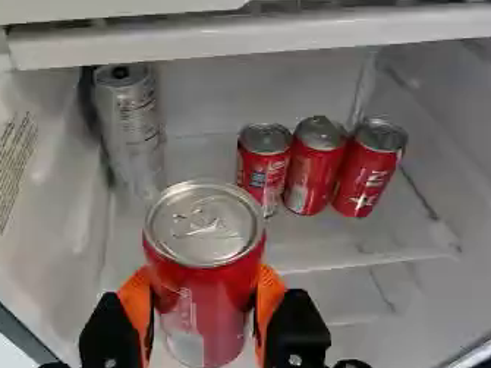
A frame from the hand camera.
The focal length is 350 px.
Q: Tell me how wide the red drink can near (x=318, y=138) is.
a) 4 in b) 2 in c) 3 in
A: b) 2 in
Q: How long do you think the red drink can near (x=318, y=138) is?
a) 4 in b) 8 in
A: a) 4 in
